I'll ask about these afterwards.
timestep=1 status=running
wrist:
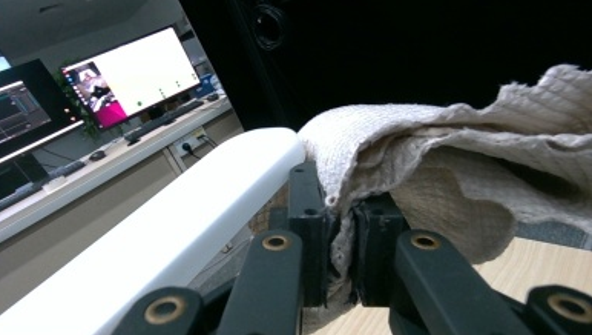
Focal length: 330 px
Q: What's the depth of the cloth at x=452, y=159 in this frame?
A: The z-distance from the camera to the cloth at x=452, y=159 is 9.2 cm.
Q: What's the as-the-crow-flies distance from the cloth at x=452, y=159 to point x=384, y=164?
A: Straight-line distance, the cloth at x=452, y=159 to point x=384, y=164: 2.0 cm.
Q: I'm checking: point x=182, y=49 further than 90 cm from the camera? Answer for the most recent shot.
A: Yes
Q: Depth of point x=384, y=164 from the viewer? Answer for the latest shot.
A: Measured from the camera, point x=384, y=164 is 9.0 cm away.
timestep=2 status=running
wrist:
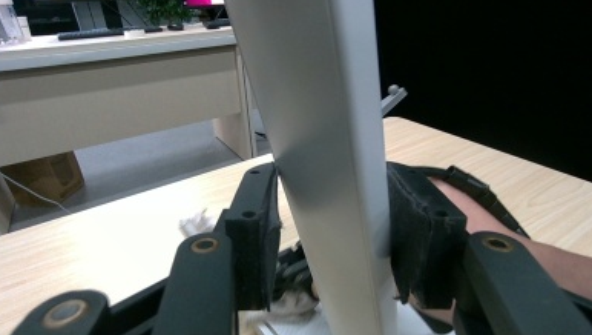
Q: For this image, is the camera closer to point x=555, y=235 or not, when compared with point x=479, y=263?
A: No
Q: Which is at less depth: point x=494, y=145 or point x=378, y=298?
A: Checking point x=494, y=145 against point x=378, y=298, the one with less depth is point x=378, y=298.
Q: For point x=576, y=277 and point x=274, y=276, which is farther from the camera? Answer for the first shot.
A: Depth comparison of point x=576, y=277 and point x=274, y=276: the farther is point x=576, y=277.
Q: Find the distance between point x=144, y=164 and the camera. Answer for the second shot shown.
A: In camera coordinates, point x=144, y=164 has a depth of 203.3 cm.
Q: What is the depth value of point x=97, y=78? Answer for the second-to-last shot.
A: The z-distance from the camera to point x=97, y=78 is 171.1 cm.
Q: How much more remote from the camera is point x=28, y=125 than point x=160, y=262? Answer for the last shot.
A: Measured from the camera, point x=28, y=125 sits behind point x=160, y=262 by 95.9 cm.
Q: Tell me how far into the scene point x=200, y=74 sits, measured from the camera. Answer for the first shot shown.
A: Measured from the camera, point x=200, y=74 is 202.3 cm away.
